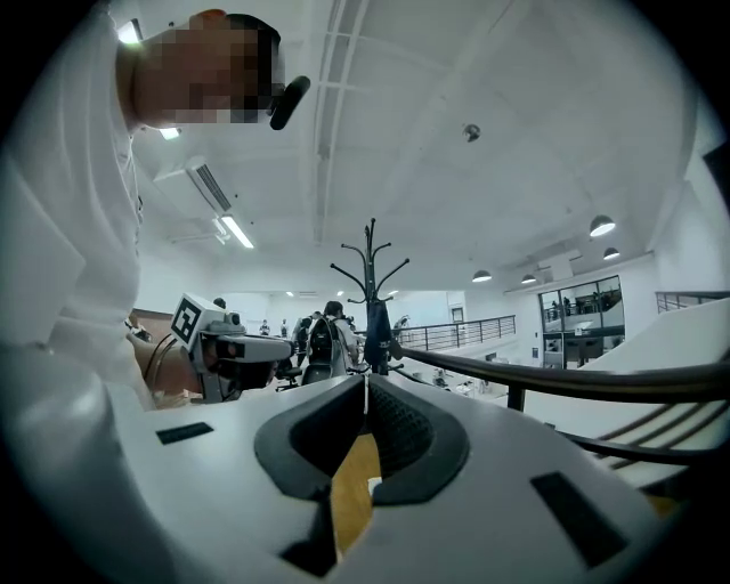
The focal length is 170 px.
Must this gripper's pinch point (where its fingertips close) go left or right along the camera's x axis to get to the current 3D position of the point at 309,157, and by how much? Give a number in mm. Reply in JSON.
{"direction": "left", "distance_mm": 764}

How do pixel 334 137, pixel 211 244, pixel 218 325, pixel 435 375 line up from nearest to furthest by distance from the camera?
pixel 218 325
pixel 334 137
pixel 211 244
pixel 435 375

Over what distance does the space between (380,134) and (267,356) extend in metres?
2.790

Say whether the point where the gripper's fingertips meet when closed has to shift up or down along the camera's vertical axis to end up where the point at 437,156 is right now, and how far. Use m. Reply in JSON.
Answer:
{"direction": "up", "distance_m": 2.132}

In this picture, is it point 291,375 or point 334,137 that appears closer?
point 334,137

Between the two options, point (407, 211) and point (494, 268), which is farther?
point (494, 268)

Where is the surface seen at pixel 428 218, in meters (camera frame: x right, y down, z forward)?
(1.414, -1.684, 3.672)

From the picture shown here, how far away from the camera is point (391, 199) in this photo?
10.326 feet

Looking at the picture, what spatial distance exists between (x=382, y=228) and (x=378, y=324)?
3.801 metres

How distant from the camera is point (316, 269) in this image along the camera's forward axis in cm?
437.1

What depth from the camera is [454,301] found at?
532.2cm

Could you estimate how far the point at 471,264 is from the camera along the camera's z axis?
16.244 feet

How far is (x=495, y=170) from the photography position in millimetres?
2170

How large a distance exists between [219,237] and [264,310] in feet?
8.053

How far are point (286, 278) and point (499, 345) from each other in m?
7.028

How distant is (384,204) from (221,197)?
2.838 metres

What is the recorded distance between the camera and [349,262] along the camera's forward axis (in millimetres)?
4512

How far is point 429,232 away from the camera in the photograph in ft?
13.660

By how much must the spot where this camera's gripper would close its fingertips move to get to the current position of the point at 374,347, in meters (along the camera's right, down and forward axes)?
(0.040, 0.179, 0.592)

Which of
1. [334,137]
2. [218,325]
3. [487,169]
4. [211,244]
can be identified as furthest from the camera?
[211,244]

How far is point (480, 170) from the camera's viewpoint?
2253 mm

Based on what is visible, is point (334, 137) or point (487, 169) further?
point (487, 169)

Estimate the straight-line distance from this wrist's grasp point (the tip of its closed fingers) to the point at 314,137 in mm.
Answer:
2528

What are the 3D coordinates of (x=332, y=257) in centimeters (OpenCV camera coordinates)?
(-90.0, -90.7, 444.6)

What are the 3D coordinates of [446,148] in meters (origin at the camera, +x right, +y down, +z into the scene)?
(1.183, -2.120, 1.993)

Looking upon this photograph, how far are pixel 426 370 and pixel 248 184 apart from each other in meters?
6.010

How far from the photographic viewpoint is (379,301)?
77.7 centimetres
